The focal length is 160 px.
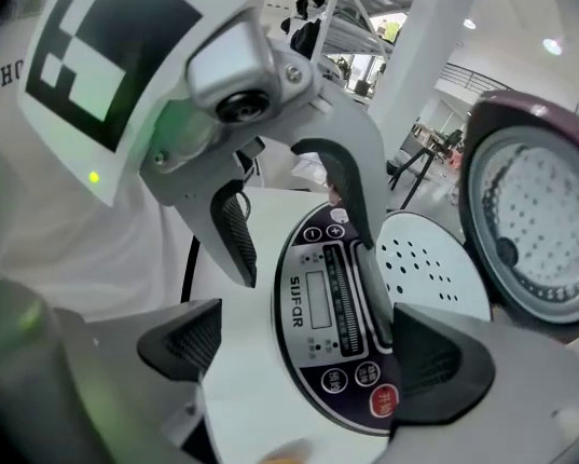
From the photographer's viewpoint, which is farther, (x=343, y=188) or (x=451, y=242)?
(x=451, y=242)

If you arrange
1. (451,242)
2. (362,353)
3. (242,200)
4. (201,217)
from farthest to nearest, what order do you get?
(242,200), (451,242), (201,217), (362,353)

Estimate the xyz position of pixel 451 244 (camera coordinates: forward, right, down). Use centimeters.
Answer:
(20.4, 27.9, 2.5)

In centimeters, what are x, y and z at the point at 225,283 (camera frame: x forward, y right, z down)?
(30.2, -12.4, 9.9)

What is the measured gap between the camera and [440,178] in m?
2.445

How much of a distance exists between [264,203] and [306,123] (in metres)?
0.374

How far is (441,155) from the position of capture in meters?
3.193

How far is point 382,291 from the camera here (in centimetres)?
10.1

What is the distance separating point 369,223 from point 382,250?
0.137 metres

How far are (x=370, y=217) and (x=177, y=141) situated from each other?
12.9cm

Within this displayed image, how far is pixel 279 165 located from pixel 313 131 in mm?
815

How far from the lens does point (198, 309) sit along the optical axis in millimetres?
57

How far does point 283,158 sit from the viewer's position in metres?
0.858

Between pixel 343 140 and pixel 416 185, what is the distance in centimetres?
140.4

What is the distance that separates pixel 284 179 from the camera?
925mm

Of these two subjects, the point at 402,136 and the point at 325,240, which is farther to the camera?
the point at 402,136

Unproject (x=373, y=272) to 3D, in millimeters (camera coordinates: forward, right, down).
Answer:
(110, 62, 31)

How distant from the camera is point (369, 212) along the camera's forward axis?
4.21 inches

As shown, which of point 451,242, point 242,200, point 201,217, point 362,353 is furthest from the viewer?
point 242,200

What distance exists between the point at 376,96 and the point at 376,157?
1138mm

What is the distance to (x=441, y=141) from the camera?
2895 mm

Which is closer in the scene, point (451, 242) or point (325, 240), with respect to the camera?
point (325, 240)

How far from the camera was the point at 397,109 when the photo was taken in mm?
676
